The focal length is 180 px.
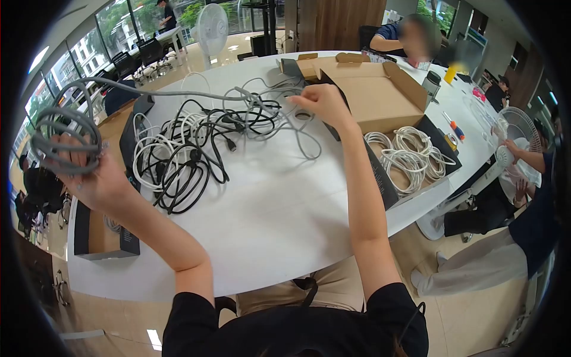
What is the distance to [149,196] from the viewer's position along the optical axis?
0.405m

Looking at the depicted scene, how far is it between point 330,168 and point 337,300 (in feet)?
1.309

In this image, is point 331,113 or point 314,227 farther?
point 314,227

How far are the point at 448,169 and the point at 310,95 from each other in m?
0.515

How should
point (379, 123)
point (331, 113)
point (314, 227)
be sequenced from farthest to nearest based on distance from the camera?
point (379, 123)
point (314, 227)
point (331, 113)

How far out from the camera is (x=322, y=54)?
2.707 ft

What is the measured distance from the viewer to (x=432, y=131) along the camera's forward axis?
51.5 centimetres

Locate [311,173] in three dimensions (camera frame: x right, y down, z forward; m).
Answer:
(0.057, -0.009, 0.458)

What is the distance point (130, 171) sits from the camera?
382mm

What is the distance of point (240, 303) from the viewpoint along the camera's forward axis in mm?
468

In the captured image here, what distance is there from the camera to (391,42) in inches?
36.15

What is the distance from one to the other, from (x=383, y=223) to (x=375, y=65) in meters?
0.643

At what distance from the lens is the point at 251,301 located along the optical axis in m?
0.463

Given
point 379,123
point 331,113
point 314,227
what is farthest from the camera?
point 379,123

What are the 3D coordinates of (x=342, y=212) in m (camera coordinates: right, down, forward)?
(0.126, 0.082, 0.411)

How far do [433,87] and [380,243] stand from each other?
629 millimetres

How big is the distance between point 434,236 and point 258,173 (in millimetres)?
1375

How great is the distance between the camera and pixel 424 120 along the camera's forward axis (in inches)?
20.86

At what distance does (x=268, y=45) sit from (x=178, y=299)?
2.566 metres

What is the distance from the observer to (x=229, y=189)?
431mm

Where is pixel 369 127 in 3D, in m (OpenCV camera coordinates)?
(0.231, -0.141, 0.471)

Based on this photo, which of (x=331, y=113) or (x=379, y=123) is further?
(x=379, y=123)
